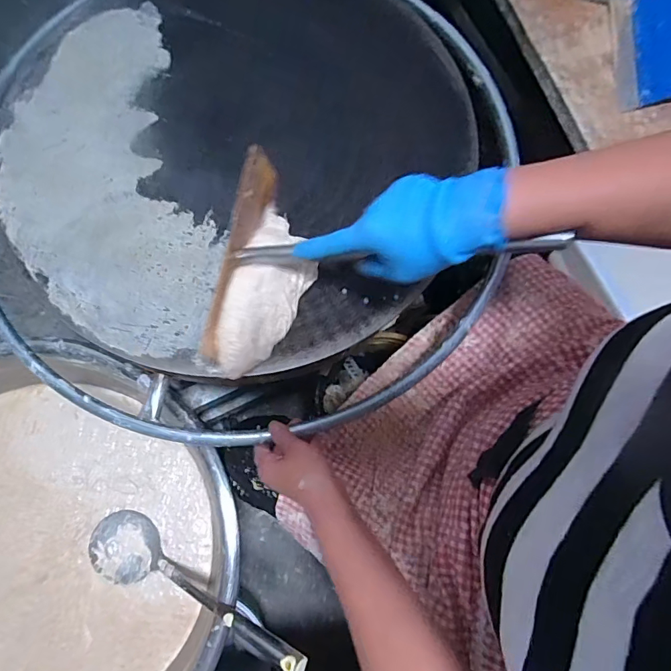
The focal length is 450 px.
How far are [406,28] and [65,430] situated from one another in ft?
2.484

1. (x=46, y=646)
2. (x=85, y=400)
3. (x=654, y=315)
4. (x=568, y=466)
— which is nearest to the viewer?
(x=568, y=466)

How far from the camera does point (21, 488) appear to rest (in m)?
0.616

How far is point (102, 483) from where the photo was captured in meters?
0.640

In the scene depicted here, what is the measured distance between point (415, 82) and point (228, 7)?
261mm

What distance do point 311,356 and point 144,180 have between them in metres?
0.295

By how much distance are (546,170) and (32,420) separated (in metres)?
0.760

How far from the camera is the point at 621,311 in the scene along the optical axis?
2.298ft

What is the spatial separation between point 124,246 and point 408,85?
40.4cm

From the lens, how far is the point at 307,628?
887 millimetres

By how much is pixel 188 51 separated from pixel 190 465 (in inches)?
22.86

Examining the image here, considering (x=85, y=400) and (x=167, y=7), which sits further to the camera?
(x=167, y=7)

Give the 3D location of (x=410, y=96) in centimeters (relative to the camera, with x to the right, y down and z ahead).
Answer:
(8.2, -28.9, 61.2)

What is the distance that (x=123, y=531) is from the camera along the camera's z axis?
62.8 centimetres

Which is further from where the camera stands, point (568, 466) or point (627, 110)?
point (627, 110)

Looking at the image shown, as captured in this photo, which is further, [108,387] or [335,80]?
[108,387]

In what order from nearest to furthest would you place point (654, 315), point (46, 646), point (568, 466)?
point (568, 466), point (654, 315), point (46, 646)

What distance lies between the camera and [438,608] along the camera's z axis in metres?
0.436

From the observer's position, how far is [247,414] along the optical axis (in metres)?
0.993

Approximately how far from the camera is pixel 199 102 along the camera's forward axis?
0.579 metres

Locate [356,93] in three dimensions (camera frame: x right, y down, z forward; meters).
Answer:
(0.016, -0.299, 0.612)

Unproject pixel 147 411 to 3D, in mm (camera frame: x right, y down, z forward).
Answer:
(-221, 89, 480)

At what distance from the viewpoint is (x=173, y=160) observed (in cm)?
54.3
